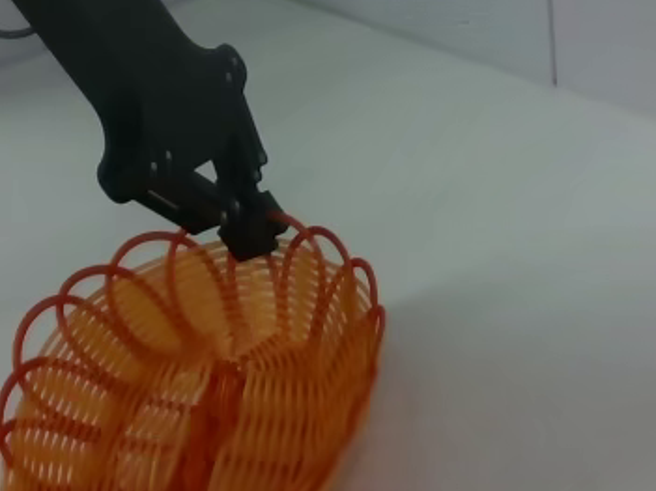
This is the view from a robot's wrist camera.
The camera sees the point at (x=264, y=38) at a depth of 857 mm.
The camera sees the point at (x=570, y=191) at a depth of 573 mm.
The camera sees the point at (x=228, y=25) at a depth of 900 mm.
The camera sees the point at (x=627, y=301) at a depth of 486 mm.
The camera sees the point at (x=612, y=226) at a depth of 539 mm.
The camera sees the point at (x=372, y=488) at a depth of 415 mm.
